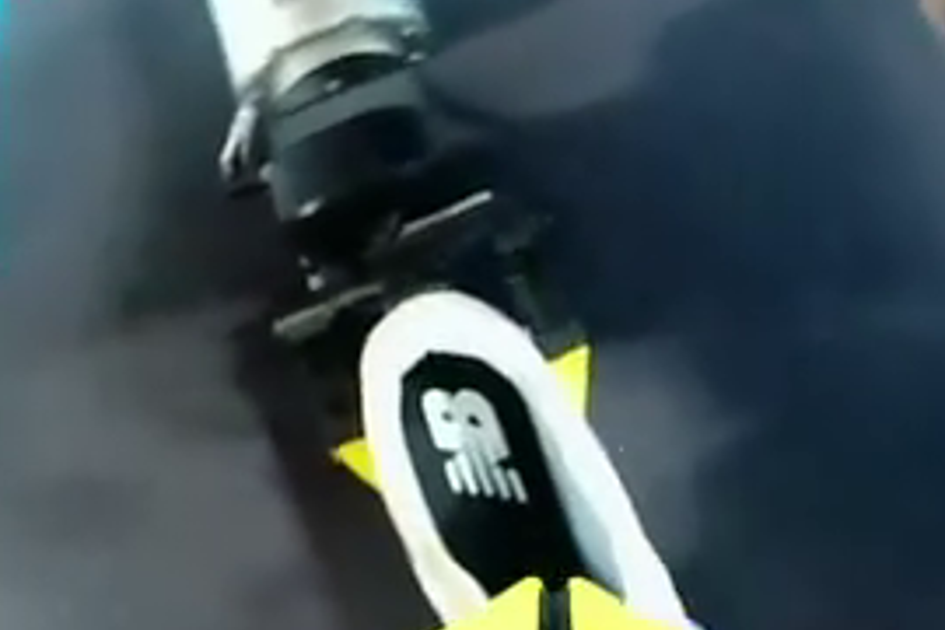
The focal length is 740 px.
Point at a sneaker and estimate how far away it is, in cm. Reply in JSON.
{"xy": [498, 484], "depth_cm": 31.9}
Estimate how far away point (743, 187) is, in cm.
39.5
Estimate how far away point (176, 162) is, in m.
0.391
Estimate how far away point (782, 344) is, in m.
0.375
